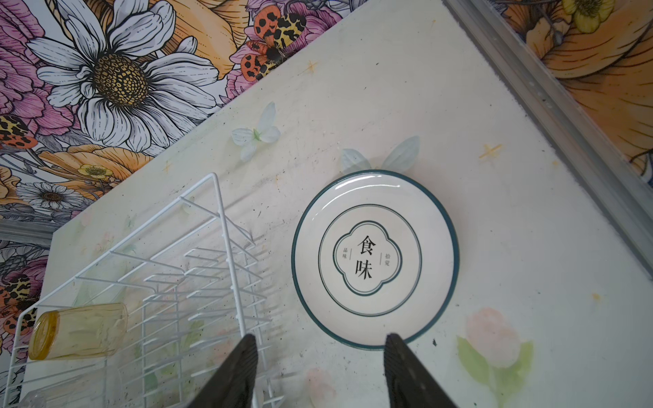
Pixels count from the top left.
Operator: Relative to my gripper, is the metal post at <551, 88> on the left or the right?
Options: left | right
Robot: right
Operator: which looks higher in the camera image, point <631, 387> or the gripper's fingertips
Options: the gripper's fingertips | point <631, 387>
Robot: the gripper's fingertips
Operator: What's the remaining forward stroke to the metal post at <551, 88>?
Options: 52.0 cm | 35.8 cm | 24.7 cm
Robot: 24.7 cm
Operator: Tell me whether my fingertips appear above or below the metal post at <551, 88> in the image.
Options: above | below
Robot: below
